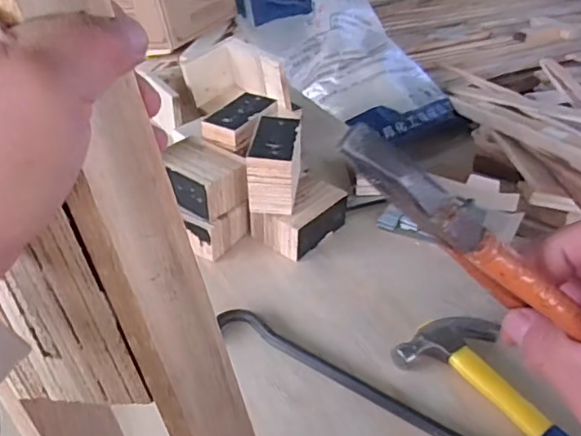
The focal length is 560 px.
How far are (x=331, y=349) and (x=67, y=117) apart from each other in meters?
0.54

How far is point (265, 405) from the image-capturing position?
63.1 cm

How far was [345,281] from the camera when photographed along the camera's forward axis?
0.76 metres

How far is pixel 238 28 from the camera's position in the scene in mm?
1829

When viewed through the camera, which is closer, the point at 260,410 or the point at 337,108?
the point at 260,410

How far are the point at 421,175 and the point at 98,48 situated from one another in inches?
5.15

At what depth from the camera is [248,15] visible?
188.7 cm

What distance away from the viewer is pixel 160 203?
27.5cm

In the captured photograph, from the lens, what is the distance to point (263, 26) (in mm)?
1879

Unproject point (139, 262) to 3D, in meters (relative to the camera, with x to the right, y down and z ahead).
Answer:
(-0.068, 0.020, 0.253)

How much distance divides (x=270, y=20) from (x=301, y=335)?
1.43 meters

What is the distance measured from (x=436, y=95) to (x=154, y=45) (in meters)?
0.84

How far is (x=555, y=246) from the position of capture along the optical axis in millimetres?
270

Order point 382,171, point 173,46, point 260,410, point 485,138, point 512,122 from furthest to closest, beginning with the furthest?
1. point 173,46
2. point 485,138
3. point 512,122
4. point 260,410
5. point 382,171

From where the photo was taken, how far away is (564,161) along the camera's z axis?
3.636 ft

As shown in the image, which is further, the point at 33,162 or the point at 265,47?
the point at 265,47

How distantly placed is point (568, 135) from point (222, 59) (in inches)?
29.05

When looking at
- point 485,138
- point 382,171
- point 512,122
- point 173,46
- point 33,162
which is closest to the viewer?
point 33,162

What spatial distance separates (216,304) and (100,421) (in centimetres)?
35.9

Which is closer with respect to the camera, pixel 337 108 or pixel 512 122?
pixel 512 122

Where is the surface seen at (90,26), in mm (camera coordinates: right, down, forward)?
(-70, -67, 199)

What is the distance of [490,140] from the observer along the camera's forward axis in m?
1.49

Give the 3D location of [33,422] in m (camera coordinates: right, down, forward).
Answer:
(-0.151, 0.121, 0.326)
